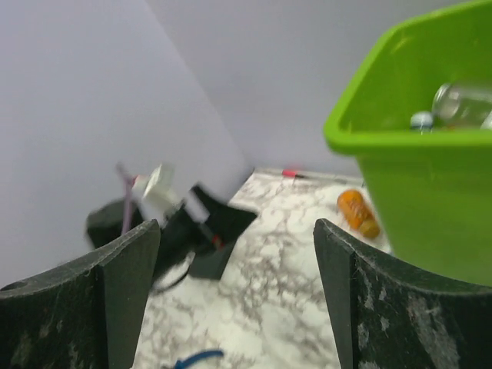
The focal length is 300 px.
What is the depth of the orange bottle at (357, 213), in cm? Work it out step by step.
Physical span ~ 11.9 cm
Opposite edges: (344, 191), (372, 237)
Span in the image = sqrt((372 - 344)**2 + (237 - 191)**2) = 54 px
Distance from the camera = focal length * physical span / span in the image = 300 * 11.9 / 54 = 66.1 cm
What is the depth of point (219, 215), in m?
0.441
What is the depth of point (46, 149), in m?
0.677
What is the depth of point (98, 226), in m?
0.354
